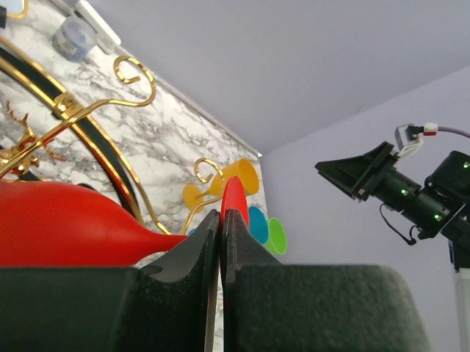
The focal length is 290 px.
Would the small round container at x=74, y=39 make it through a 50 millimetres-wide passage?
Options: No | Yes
No

